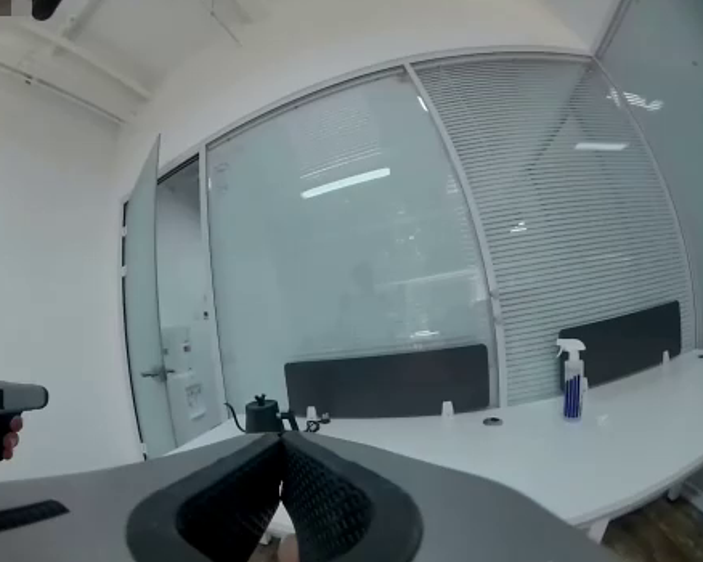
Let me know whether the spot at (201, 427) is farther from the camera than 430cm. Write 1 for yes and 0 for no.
0
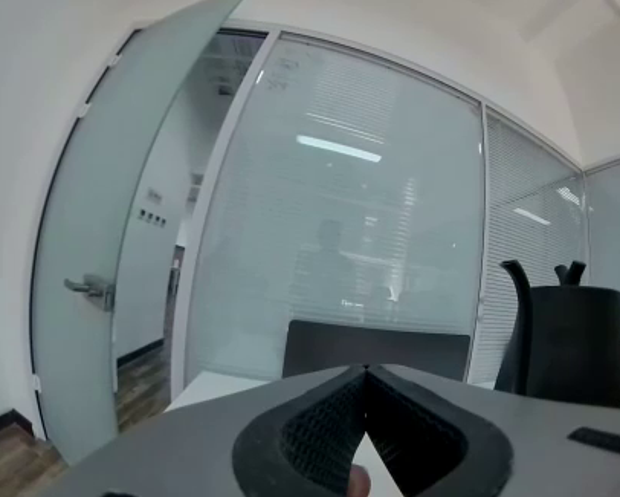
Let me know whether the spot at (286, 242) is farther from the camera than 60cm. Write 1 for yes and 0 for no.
1
